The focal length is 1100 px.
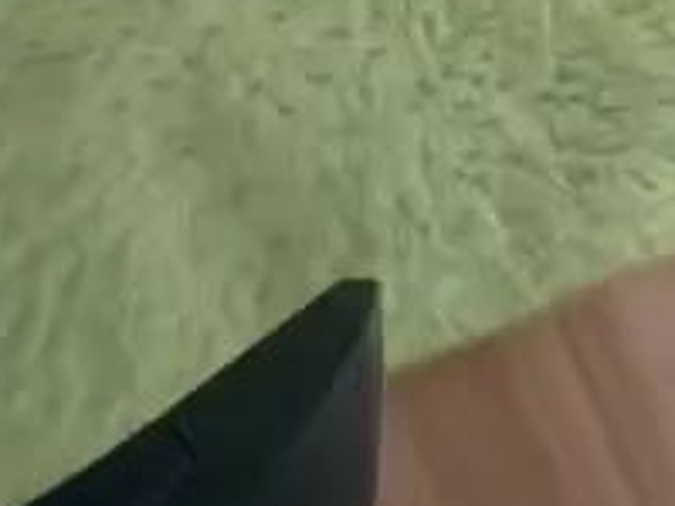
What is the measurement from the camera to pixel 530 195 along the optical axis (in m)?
0.166

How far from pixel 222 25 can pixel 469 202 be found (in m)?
0.045

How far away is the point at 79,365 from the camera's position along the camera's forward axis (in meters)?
0.147

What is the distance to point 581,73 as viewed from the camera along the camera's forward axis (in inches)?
6.78

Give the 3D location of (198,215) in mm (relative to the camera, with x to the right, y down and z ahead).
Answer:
(-19, -5, 154)

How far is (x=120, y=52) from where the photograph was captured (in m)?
0.156

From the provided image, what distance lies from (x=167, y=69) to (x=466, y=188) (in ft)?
0.153

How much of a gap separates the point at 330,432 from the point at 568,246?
0.304 ft

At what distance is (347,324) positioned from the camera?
9.5 centimetres

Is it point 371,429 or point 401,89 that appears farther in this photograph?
point 401,89

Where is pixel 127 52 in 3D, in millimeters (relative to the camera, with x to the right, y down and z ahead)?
(-29, -28, 156)

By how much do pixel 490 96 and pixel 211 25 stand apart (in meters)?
0.043

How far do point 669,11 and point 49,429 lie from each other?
0.116 m

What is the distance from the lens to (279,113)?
0.523 feet

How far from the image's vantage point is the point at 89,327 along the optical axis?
148 mm

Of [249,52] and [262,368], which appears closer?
[262,368]

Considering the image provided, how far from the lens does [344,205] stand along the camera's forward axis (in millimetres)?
159

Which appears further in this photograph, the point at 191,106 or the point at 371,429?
the point at 191,106

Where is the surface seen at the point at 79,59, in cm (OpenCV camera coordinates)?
(-3.5, -2.7, 15.4)

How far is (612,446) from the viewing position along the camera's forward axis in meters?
0.162

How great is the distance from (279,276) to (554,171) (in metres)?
0.046
